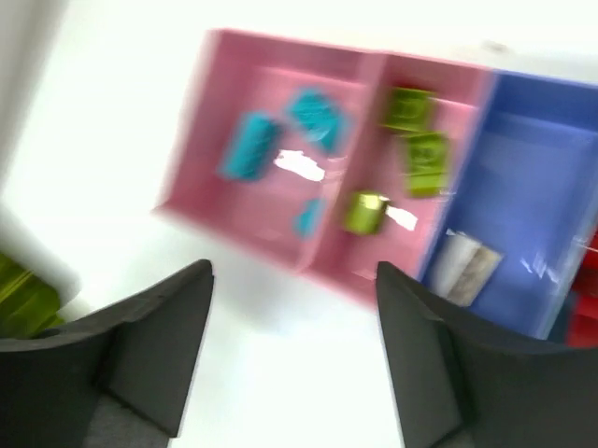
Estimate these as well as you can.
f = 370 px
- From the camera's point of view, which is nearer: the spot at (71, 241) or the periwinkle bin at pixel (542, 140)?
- the periwinkle bin at pixel (542, 140)
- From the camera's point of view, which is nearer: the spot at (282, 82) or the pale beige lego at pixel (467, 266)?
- the pale beige lego at pixel (467, 266)
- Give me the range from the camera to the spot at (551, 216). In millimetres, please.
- 261 mm
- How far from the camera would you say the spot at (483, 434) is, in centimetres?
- 6.4 cm
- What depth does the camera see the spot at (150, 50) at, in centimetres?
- 43.4 cm
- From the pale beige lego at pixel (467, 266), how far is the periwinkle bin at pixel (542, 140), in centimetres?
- 10.9 cm
